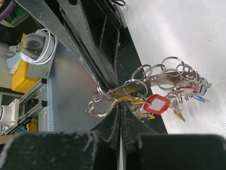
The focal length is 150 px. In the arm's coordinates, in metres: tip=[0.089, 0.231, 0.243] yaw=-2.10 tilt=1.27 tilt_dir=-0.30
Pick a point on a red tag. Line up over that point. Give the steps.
Red tag: at (156, 104)
Going straight down, the gripper lands at: (187, 120)
Gap right in the picture ≈ 0.021 m, ignoring height (the point only appears left of the landing spot because of the viewpoint)
Gap up in the picture ≈ 0.003 m
Picture right, in the arm's axes = (cos(yaw), sin(yaw)) = (cos(-2.10), sin(-2.10)) = (-0.505, -0.863)
Picture up, in the arm's axes = (-sin(yaw), cos(yaw)) = (0.863, -0.505)
Move = gap right × picture right + gap up × picture up = 0.021 × (-0.505, -0.863) + 0.003 × (0.863, -0.505) = (-0.008, -0.020) m
Goal = tip + move = (0.089, 0.231) + (-0.008, -0.020) = (0.081, 0.211) m
Length of the move = √((-0.008)² + (-0.020)²) = 0.022 m
Already lined up (within 0.02 m)? 0.022 ≥ 0.02, so no
